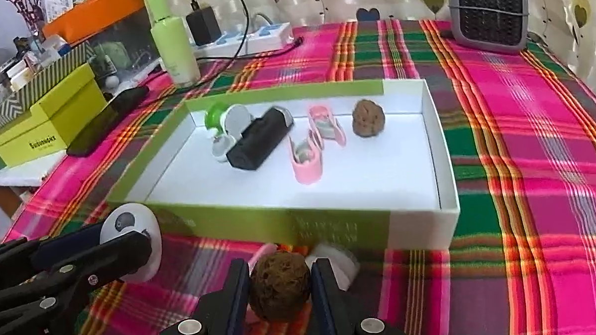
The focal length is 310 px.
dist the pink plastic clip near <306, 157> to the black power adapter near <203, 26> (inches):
15.5
